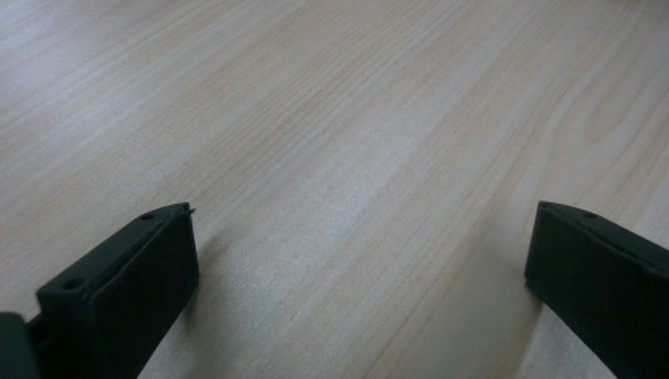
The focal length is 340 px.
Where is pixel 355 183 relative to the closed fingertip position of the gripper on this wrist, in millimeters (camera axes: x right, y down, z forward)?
(-3, -9, 0)

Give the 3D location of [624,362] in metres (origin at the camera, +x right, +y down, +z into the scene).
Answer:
(0.052, 0.031, 0.062)

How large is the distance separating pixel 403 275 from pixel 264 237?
0.043m

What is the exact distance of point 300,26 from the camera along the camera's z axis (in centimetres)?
14.8

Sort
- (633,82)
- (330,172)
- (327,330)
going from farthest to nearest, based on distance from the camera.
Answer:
1. (633,82)
2. (330,172)
3. (327,330)

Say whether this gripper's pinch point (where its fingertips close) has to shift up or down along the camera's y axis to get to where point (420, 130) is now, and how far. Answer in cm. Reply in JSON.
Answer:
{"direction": "up", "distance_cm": 2.9}

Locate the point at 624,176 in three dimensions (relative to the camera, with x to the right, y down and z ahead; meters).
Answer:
(0.100, -0.005, 0.117)

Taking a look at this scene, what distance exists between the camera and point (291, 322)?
0.308ft

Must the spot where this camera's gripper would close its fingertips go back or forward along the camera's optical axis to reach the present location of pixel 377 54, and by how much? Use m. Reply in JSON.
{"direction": "forward", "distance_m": 0.027}

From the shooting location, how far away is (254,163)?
116mm

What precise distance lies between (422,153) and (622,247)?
6.6 cm

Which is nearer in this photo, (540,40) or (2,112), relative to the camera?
(2,112)

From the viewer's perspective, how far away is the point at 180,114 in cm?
12.5

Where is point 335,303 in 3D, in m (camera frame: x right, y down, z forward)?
(0.000, 0.032, 0.096)

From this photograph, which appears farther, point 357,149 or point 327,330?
point 357,149

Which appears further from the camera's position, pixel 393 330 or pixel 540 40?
pixel 540 40

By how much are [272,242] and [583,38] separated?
0.157 meters

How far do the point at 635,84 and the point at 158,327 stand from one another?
18.3 cm

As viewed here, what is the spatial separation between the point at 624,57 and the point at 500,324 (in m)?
0.129

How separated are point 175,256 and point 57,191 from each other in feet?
0.226

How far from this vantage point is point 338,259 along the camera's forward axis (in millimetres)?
102

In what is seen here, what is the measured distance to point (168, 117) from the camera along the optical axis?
125mm

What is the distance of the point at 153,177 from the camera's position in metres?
0.114

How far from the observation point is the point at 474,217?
109 mm

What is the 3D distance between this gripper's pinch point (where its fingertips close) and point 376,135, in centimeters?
2.9

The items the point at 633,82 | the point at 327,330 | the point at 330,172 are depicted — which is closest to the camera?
the point at 327,330

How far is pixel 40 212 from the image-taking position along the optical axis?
4.23 inches
